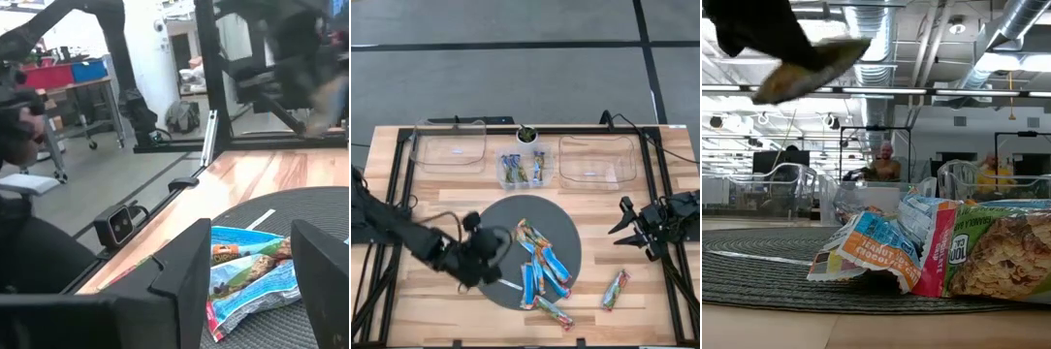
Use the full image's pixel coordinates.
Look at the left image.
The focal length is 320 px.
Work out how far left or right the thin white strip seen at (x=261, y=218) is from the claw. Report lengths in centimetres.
right 4.7
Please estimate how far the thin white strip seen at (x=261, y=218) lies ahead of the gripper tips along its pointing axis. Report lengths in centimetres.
31.2
